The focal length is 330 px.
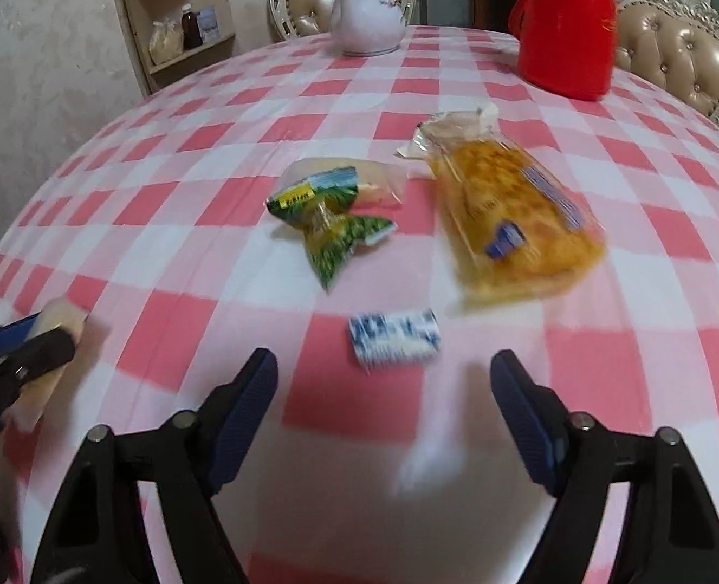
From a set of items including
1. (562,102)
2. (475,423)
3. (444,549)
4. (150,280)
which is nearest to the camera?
(444,549)

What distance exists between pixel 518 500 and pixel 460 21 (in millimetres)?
1831

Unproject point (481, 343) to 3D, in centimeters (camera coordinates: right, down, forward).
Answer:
(5.2, 2.3, 13.6)

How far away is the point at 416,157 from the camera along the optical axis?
22.7 cm

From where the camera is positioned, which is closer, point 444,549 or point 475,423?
point 444,549

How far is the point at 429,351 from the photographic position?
0.12 m

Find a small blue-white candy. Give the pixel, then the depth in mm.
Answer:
(395, 341), 126 mm

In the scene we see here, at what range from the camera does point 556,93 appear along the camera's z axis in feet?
0.98

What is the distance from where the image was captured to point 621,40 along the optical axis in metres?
0.53

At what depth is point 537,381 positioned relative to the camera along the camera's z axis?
12.1cm

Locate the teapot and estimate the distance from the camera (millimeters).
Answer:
(366, 17), 351 millimeters

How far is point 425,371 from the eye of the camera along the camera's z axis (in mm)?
132

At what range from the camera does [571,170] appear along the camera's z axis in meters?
0.20

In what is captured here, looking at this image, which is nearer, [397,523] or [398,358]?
[397,523]

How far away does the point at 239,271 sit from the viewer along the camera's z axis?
0.18 meters

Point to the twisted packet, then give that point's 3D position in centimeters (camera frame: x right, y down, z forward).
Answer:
(333,223), at (-1.3, -3.4, 16.3)

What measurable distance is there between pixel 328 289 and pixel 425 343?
6.0 cm

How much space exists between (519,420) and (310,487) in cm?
7.8

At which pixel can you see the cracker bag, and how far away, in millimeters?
(519,214), 128 millimeters

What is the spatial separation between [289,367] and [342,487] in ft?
0.19

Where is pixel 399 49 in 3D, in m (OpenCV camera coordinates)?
(0.058, -0.397, 0.439)
